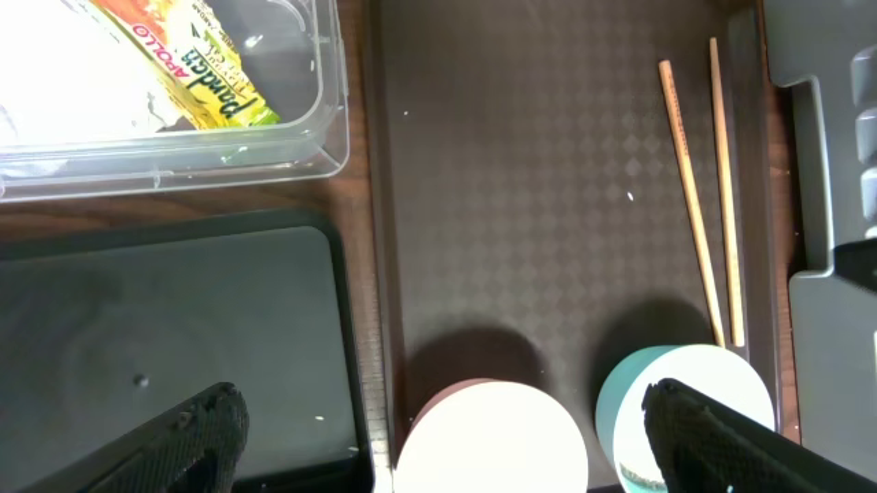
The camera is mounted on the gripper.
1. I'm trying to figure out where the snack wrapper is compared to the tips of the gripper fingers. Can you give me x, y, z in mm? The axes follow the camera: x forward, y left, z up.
(146, 147, 154)
